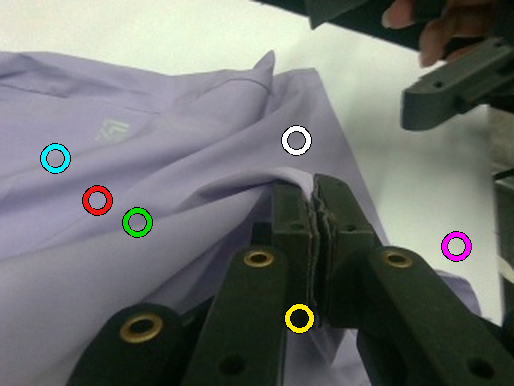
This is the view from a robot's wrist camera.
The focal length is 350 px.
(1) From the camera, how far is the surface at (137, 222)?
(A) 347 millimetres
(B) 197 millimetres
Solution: B
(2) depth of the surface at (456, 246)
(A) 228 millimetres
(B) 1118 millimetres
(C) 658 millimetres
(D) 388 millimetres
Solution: A
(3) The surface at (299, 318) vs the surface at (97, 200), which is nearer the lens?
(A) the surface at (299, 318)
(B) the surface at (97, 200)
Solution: A
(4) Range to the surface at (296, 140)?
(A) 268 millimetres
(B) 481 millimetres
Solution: A
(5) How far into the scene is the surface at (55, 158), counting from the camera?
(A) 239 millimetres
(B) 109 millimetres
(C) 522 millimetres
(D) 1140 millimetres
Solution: A
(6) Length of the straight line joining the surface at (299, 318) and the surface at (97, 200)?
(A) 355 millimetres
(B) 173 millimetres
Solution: B
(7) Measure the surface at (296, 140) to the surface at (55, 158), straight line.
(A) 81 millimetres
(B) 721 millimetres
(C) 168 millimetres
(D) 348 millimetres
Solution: C
